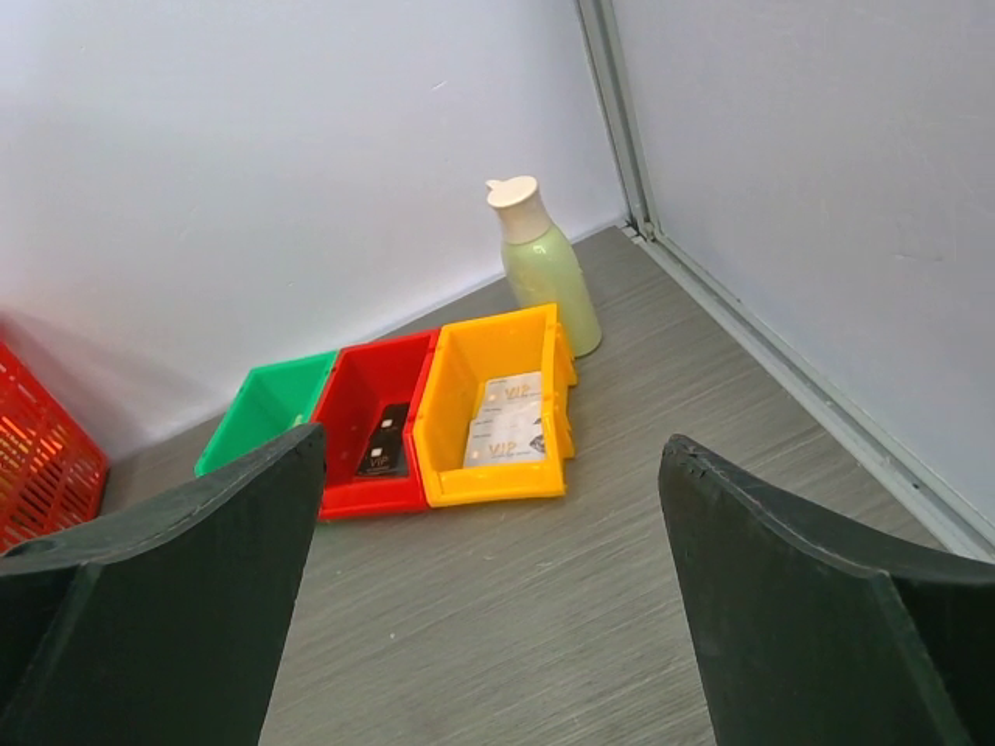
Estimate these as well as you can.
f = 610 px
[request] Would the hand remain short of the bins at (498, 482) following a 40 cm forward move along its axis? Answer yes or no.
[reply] No
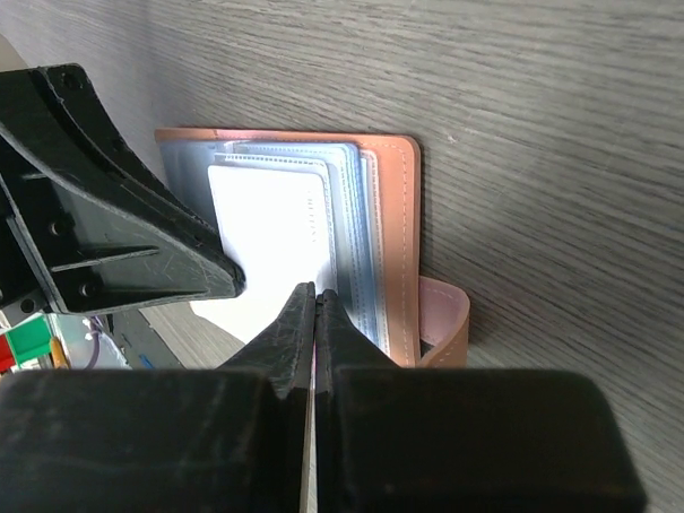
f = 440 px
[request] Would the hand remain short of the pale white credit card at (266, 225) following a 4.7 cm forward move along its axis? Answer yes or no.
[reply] No
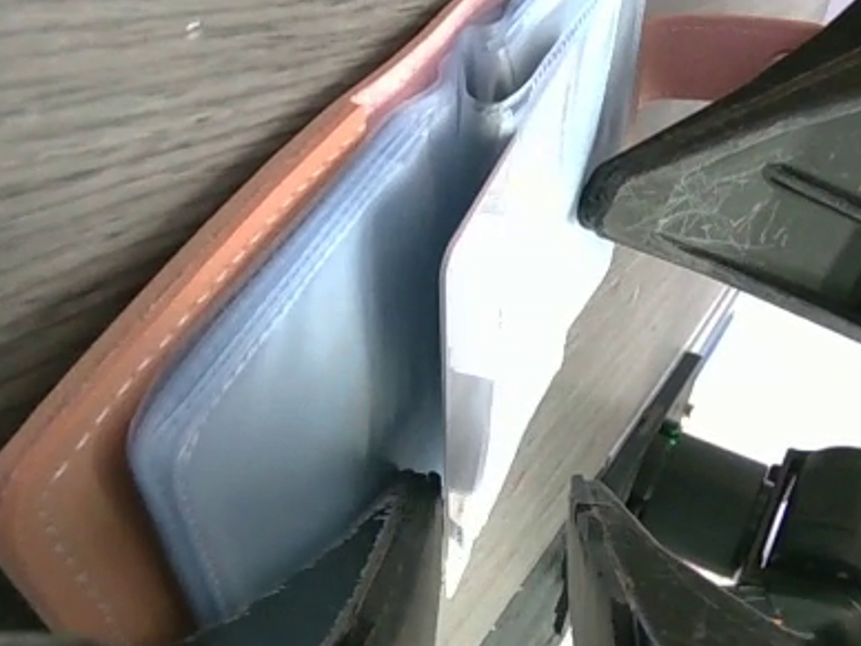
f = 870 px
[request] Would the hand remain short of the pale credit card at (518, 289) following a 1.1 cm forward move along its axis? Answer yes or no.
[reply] Yes
